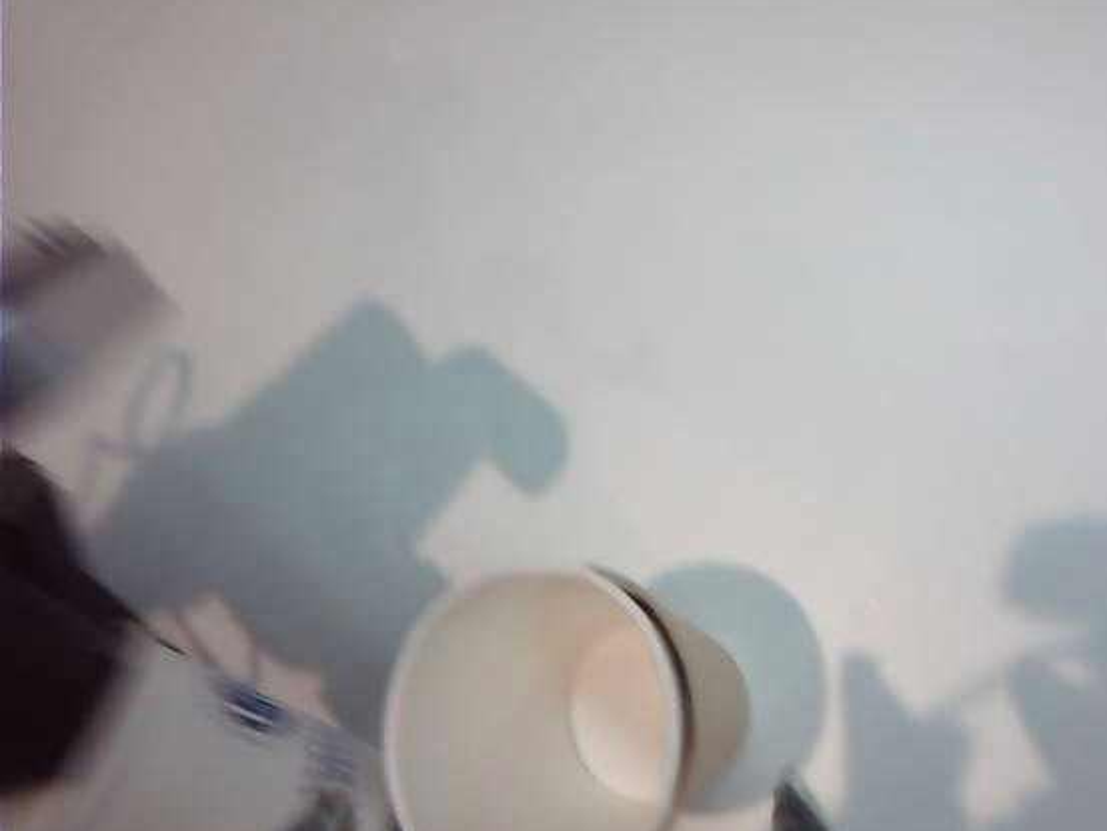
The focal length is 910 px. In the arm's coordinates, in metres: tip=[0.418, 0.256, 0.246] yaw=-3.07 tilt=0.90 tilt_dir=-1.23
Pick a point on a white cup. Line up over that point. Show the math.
White cup: at (557, 709)
Going straight down, the gripper lands at: (836, 749)
Offset right in the picture ≈ -0.083 m
Offset up in the picture ≈ 0.010 m
Picture right, in the arm's axes = (cos(yaw), sin(yaw)) = (cos(-3.07), sin(-3.07)) = (-0.997, -0.072)
Picture up, in the arm's axes = (-sin(yaw), cos(yaw)) = (0.072, -0.997)
Move = offset right * picture right + offset up * picture up = -0.083 * (-0.997, -0.072) + 0.010 * (0.072, -0.997) = (0.083, -0.004) m
New position = tip + move = (0.418, 0.256) + (0.083, -0.004) = (0.501, 0.252) m
Distance to move = sqrt(0.083^2 + (-0.004)^2) = 0.083 m
Lined up before moving (within 0.02 m)? 0.083 >= 0.02, so no
